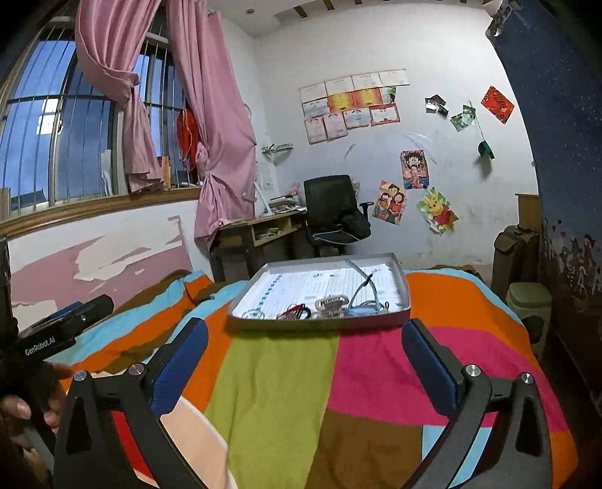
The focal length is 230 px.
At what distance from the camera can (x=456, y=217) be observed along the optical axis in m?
1.781

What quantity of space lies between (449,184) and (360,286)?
1888 millimetres

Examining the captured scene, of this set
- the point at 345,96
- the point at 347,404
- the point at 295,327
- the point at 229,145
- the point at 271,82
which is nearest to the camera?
the point at 347,404

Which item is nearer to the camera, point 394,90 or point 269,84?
point 394,90

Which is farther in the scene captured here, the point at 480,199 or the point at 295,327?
the point at 480,199

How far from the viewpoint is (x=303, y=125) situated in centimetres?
211.7

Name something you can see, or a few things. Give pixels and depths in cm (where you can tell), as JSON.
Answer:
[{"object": "watch", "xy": [363, 307], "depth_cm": 37.7}, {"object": "chair", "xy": [331, 210], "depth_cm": 195.3}, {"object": "desk", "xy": [260, 229]}, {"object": "bed", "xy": [286, 380], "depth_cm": 32.7}, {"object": "tray", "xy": [403, 314], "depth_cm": 33.4}, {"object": "clip", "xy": [331, 304], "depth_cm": 38.3}]

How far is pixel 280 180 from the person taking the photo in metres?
2.368

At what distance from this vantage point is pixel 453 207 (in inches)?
69.67

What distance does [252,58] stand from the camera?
1.985 m

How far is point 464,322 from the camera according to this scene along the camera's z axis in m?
0.312

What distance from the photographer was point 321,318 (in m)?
0.366

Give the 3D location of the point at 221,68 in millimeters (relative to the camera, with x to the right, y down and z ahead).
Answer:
(-667, -1528, 1366)

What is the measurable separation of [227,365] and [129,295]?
868 mm

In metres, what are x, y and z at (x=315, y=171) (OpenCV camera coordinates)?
(0.133, -0.814, 2.205)

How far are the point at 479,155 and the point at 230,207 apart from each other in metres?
2.248

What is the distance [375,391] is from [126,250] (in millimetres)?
1172

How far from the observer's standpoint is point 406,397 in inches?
10.03
